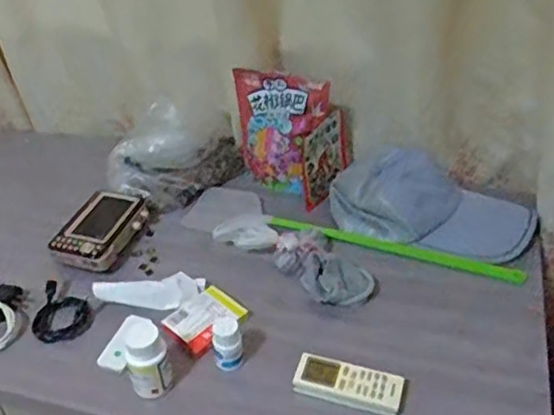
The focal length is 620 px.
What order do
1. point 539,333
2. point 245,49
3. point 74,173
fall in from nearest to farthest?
point 539,333
point 245,49
point 74,173

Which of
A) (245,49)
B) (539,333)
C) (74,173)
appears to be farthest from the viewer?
(74,173)

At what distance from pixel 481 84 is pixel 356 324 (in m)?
0.404

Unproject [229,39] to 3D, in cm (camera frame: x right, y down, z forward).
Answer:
(-7.0, -24.6, 90.3)

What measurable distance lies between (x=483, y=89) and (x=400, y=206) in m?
0.216

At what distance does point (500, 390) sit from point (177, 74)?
657 mm

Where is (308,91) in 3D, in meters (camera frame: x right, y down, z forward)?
(0.046, -0.171, 0.914)

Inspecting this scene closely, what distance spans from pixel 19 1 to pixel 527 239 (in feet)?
2.956

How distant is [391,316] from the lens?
0.805 metres

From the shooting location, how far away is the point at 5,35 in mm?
1071

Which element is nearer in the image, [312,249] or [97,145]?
[312,249]

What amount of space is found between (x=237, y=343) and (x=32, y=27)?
2.243 ft

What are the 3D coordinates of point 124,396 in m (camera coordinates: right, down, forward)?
(-0.181, 0.223, 0.726)

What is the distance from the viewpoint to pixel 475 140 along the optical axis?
40.29 inches

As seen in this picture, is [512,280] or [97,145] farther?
[97,145]

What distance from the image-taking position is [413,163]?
0.919 meters

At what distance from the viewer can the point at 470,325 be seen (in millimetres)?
798

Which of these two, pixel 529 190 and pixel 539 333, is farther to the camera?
pixel 529 190

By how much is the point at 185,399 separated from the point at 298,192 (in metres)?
0.382

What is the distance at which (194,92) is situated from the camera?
1004 mm

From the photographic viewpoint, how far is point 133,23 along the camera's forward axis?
970mm

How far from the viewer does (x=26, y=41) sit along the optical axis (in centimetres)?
107.0

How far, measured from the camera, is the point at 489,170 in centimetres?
102.4
